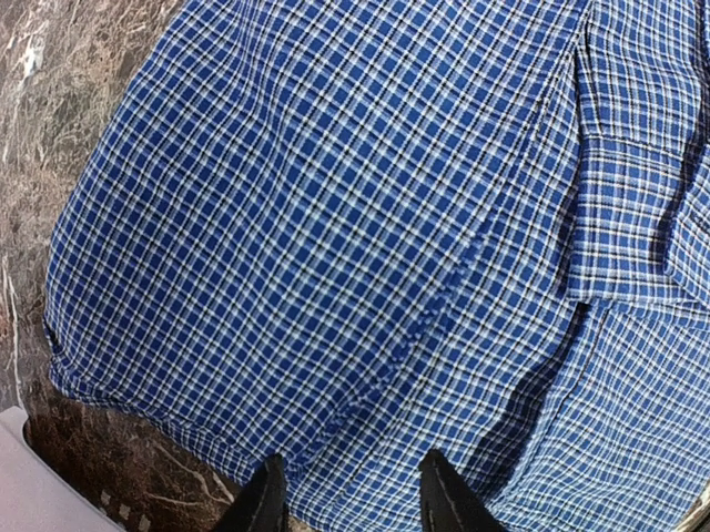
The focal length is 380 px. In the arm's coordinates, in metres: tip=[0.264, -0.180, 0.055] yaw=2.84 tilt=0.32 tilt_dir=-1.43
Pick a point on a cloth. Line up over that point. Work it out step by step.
Cloth: pixel (367, 244)
Where the gripper would land: (368, 404)
Error right in the picture ≈ 0.001 m
Error up in the picture ≈ 0.058 m
Picture right, in the arm's axes = (cos(yaw), sin(yaw)) = (cos(2.84), sin(2.84)) = (-0.955, 0.297)
Picture up, in the arm's axes = (-sin(yaw), cos(yaw)) = (-0.297, -0.955)
Move = error right × picture right + error up × picture up = 0.001 × (-0.955, 0.297) + 0.058 × (-0.297, -0.955) = (-0.018, -0.055) m
New position = tip + move = (0.264, -0.180) + (-0.018, -0.055) = (0.246, -0.235) m
Distance to move = √((-0.018)² + (-0.055)²) = 0.058 m
Lined up before the move (within 0.02 m)? 0.058 ≥ 0.02, so no
